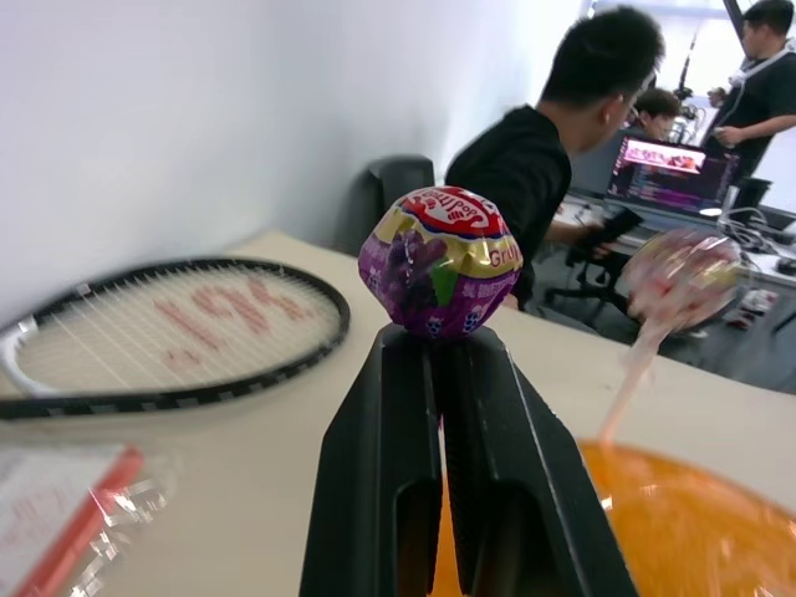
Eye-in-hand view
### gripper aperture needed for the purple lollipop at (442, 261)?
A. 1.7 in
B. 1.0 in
B.

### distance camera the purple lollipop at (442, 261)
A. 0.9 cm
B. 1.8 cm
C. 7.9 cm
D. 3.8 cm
C.

